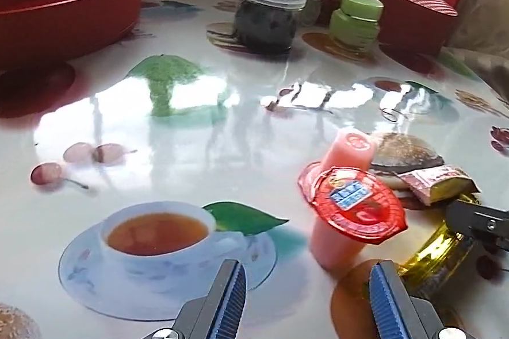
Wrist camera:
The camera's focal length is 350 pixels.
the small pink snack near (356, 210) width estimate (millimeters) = 45
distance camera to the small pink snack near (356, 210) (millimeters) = 159
